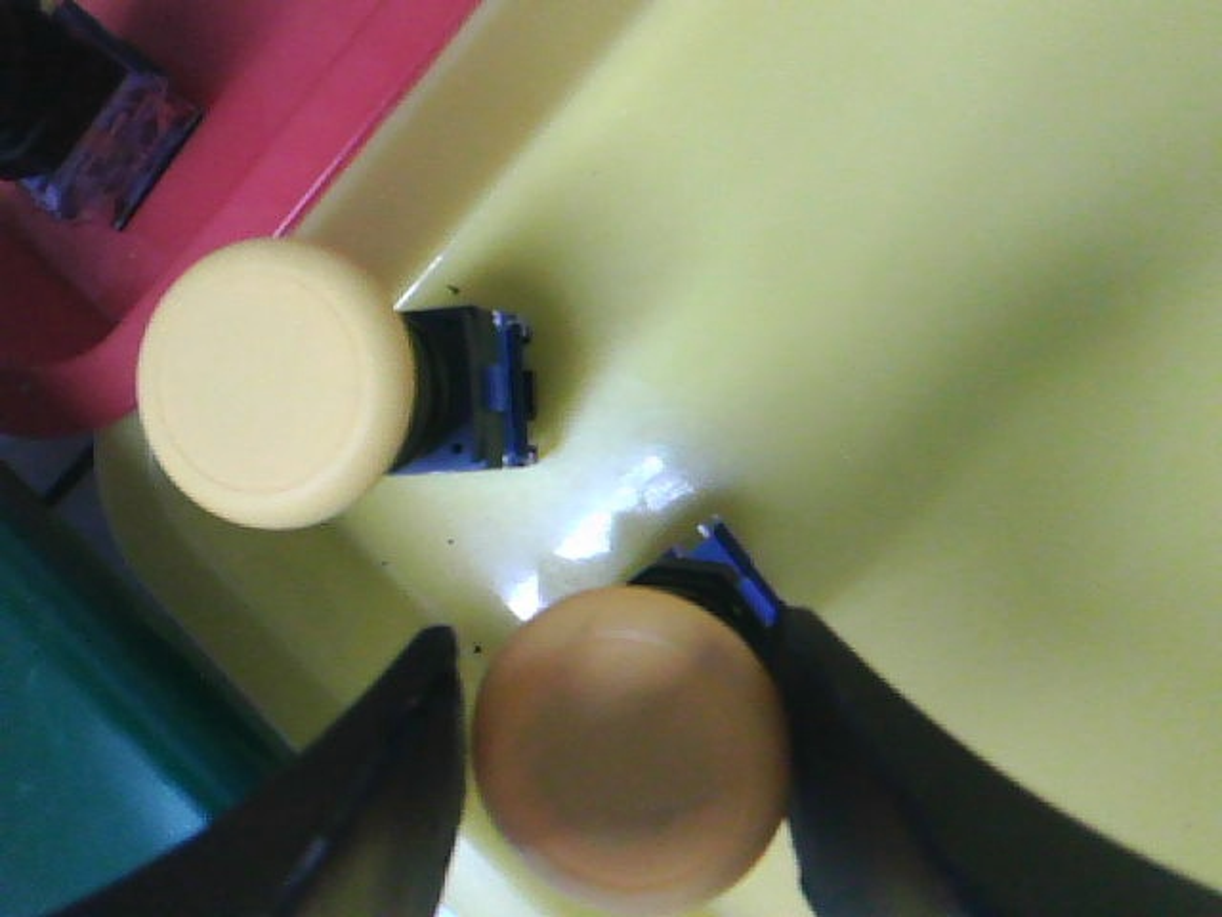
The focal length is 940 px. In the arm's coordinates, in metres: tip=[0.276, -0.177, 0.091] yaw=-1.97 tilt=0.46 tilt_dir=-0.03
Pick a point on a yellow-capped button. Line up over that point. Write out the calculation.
Yellow-capped button: pixel (631, 747)
Going straight down, the gripper lands at: (629, 694)
Gap right in the image ≈ 0.002 m
Gap up in the image ≈ -0.002 m
Image right, in the arm's axes = (cos(yaw), sin(yaw)) = (cos(-1.97), sin(-1.97)) = (-0.389, -0.921)
Image up, in the arm's axes = (-sin(yaw), cos(yaw)) = (0.921, -0.389)
Move = gap right × image right + gap up × image up = 0.002 × (-0.389, -0.921) + (-0.002) × (0.921, -0.389) = (-0.003, -0.001) m
Goal = tip + move = (0.276, -0.177) + (-0.003, -0.001) = (0.273, -0.178) m
Distance to move = √((-0.003)² + (-0.001)²) = 0.003 m
Lined up to begin with (within 0.02 m)? 0.003 < 0.02, so yes
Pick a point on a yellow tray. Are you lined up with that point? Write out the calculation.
Yellow tray: pixel (917, 287)
Going straight down, the gripper lands at: (629, 694)
Gap right in the image ≈ 0.046 m
Gap up in the image ≈ 0.065 m
Image right, in the arm's axes = (cos(yaw), sin(yaw)) = (cos(-1.97), sin(-1.97)) = (-0.389, -0.921)
Image up, in the arm's axes = (-sin(yaw), cos(yaw)) = (0.921, -0.389)
Move = gap right × image right + gap up × image up = 0.046 × (-0.389, -0.921) + 0.065 × (0.921, -0.389) = (0.042, -0.068) m
Goal = tip + move = (0.276, -0.177) + (0.042, -0.068) = (0.318, -0.245) m
Distance to move = √(0.042² + (-0.068)²) = 0.080 m
Lined up (within 0.02 m)? 0.080 ≥ 0.02, so no
